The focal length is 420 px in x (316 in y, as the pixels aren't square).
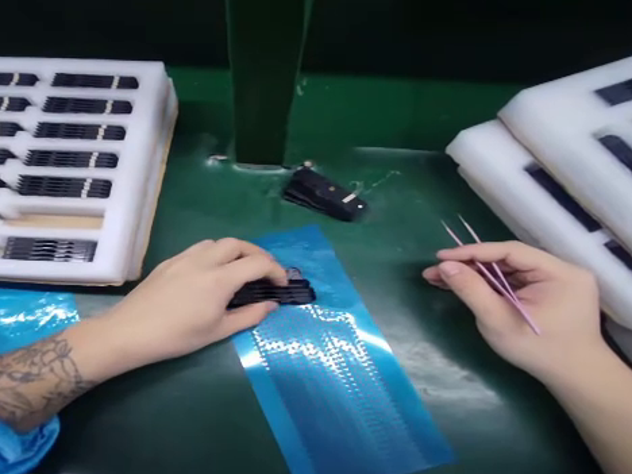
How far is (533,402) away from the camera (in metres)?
0.34

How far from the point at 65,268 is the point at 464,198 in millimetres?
343

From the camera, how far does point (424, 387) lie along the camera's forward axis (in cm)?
32.0

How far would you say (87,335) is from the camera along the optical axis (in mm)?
237

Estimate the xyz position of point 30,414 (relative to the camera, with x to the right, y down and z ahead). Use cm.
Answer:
(-17.4, 14.4, 21.9)

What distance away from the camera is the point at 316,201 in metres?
0.37

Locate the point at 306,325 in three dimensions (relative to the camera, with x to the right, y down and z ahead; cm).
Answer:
(-0.9, 9.1, 32.9)

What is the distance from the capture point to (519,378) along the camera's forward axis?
352mm

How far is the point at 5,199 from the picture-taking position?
28.7 cm

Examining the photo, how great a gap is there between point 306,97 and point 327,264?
0.23 m

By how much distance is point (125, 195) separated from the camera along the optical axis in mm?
305

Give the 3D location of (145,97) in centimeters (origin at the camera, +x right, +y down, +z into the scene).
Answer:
(-14.2, -15.3, 34.7)

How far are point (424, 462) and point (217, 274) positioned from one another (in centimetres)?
22.2

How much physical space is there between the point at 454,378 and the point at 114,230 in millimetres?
289

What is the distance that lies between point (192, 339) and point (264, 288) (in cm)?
7.6

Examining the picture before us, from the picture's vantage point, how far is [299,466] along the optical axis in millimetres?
276

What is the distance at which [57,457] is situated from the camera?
26.4 cm

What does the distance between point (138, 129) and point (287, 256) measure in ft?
0.60
